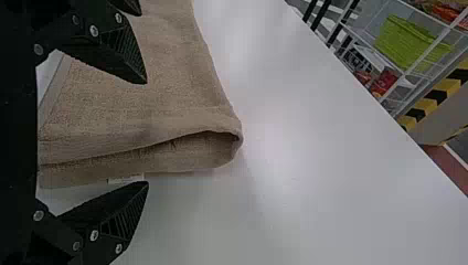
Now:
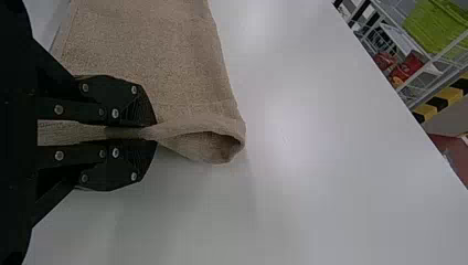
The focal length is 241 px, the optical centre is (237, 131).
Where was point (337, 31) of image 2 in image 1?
[316, 50]
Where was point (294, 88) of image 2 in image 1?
[283, 100]
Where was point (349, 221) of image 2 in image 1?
[349, 216]
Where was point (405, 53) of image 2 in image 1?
[379, 70]
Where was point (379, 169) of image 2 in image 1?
[370, 168]
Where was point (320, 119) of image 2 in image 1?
[311, 126]
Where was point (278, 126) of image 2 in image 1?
[273, 134]
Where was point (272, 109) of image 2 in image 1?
[265, 120]
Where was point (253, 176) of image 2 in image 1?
[254, 179]
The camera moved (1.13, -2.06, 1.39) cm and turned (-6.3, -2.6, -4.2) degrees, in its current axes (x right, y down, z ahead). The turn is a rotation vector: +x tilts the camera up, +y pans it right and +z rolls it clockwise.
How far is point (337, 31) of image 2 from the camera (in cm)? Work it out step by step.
Same point in image 1: (316, 50)
Lens distortion: small
Corrected for the turn = (316, 50) rotated by (6.3, 2.6, 4.2) degrees = (339, 24)
Disparity in y = 24 - 31 = -7 px, too small to triangulate
Estimated depth ≈ 54.6 cm
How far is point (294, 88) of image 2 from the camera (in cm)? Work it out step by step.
Same point in image 1: (283, 100)
Lens distortion: small
Corrected for the turn = (283, 100) rotated by (6.3, 2.6, 4.2) degrees = (299, 76)
Disparity in y = 76 - 88 = -12 px
Pixels from centre = 76 - 131 = -55 px
Depth = (focal length * move down - pixels from centre * move ahead) / disparity = (241 * (-2.06) - (-55) * 1.39) / (-12) = (-496.46 - (-76.45)) / (-12) = -420.01 / (-12) = 35.0 cm
